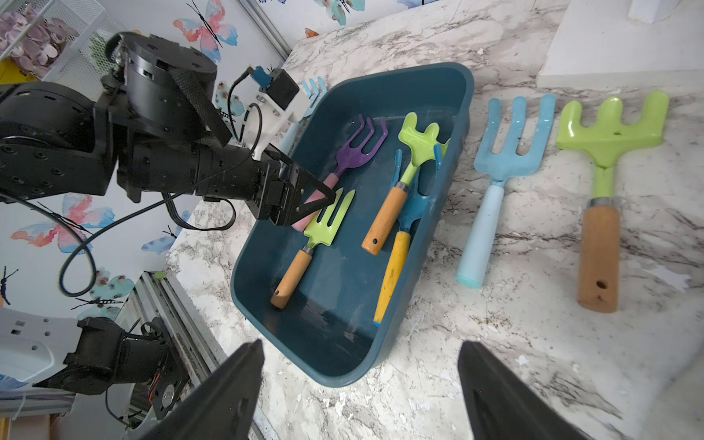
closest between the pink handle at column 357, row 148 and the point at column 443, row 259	point at column 443, row 259
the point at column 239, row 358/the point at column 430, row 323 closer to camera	point at column 239, row 358
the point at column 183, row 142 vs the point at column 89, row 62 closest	point at column 183, row 142
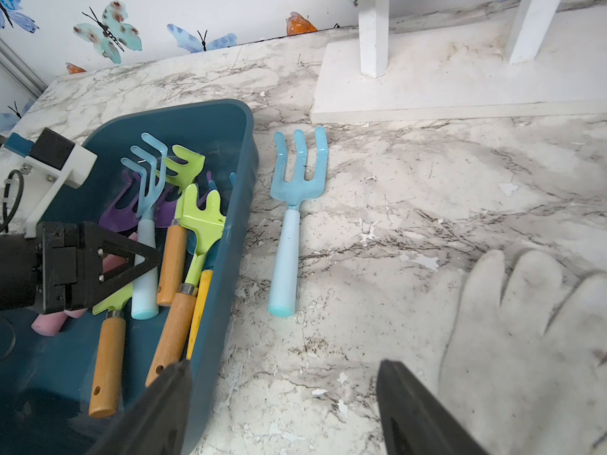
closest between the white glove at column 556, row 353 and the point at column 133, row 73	white glove at column 556, row 353
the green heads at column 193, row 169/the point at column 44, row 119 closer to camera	green heads at column 193, row 169
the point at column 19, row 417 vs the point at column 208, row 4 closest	point at column 19, row 417
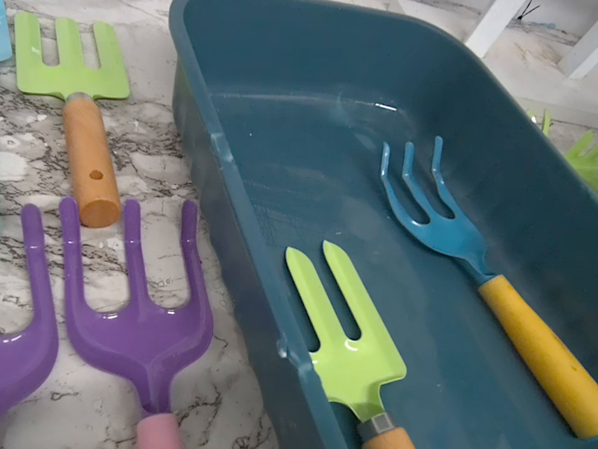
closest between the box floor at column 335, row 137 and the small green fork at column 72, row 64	small green fork
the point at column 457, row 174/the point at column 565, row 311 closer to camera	point at column 565, row 311
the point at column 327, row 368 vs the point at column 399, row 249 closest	point at column 327, row 368
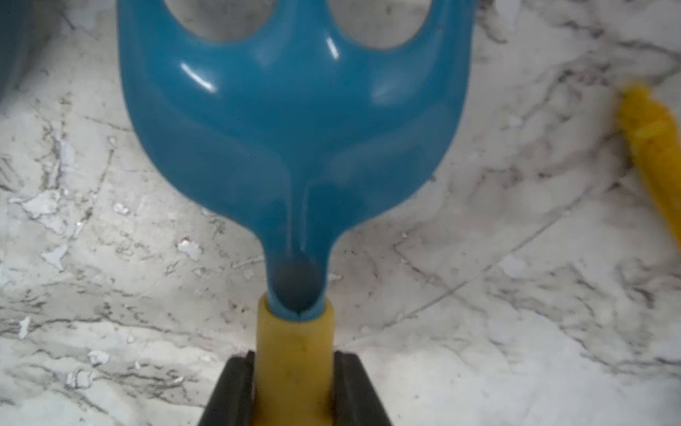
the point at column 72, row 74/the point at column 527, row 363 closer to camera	point at column 72, row 74
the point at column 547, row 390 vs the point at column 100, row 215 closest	point at column 100, row 215
